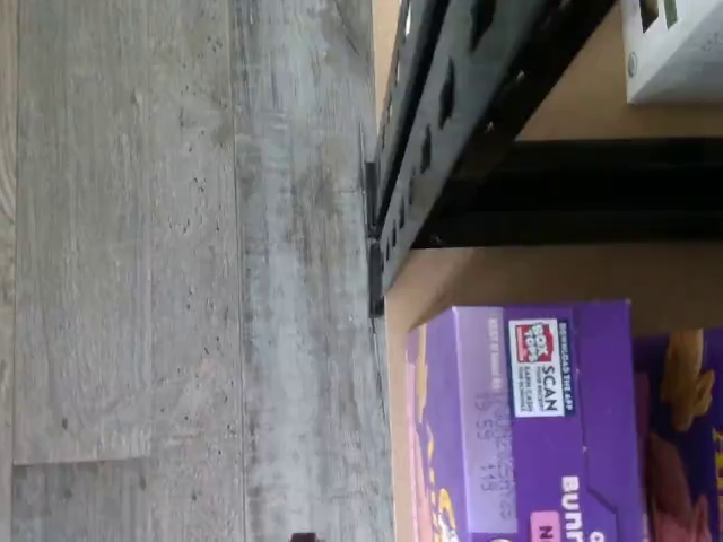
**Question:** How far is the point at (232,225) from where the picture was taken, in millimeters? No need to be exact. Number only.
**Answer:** 455

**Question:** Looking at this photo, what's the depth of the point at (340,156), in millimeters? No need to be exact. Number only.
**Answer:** 468

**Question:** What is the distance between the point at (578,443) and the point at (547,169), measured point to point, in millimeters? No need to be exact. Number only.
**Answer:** 183

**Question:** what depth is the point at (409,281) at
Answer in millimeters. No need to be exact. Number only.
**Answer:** 382

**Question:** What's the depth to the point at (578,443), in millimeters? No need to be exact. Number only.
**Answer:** 173

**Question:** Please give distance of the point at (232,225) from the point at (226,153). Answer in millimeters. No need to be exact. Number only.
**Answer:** 50

